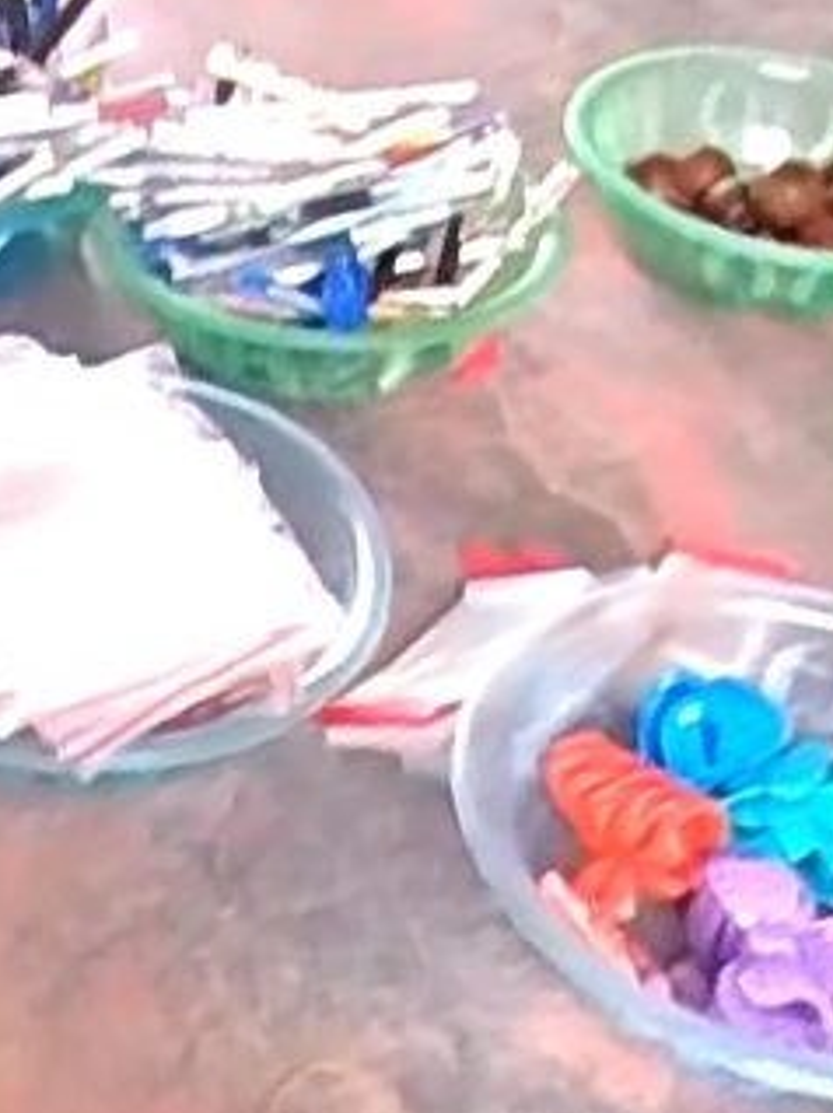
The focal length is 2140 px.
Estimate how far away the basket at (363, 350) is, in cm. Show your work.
Opposite edges: (80, 252), (567, 255)
True span ≈ 24.6 cm
Span in the image = √((567 - 80)² + (255 - 252)²) = 487 px
Depth = focal length × true span / span in the image = 2140 × 24.6 / 487 = 108.1 cm
